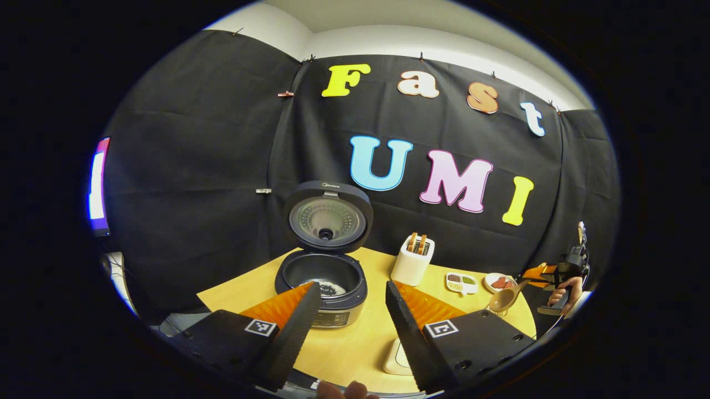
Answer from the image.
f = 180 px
**Is the small divided dish near (461, 282) more distant from the camera than 380mm? Write 1 for yes and 0 for no.**
1

**How far from the camera would you say the white toaster near (412, 261) is? Use a full sentence.**
The camera is separated from the white toaster near (412, 261) by 612mm.

**In terms of depth, which comes first from the camera: the point at (223, 288) or the point at (508, 172)? Use a full sentence.**
Looking at the point at (223, 288) and the point at (508, 172), what sits nearer the lens is the point at (223, 288).

**Estimate, in the real 3D scene, the distance from the rice cooker near (324, 277) to the white toaster near (412, 261). Use a full sentence.**
The Euclidean distance from the rice cooker near (324, 277) to the white toaster near (412, 261) measures 322mm.

**Which is farther out, the rice cooker near (324, 277) or the point at (463, 166)? Use a full sentence.**
Between the point at (463, 166) and the rice cooker near (324, 277), the one that lies farther from the camera is the point at (463, 166).

**Given the point at (278, 137) and the point at (496, 259), return the one closer to the camera. Use a full sentence.**
Of the point at (278, 137) and the point at (496, 259), the camera is closer to the point at (496, 259).

**Which has more distance from the camera: the point at (271, 205) or the point at (324, 209)? Use a full sentence.**
Given the point at (324, 209) and the point at (271, 205), the farther one from the lens is the point at (271, 205).

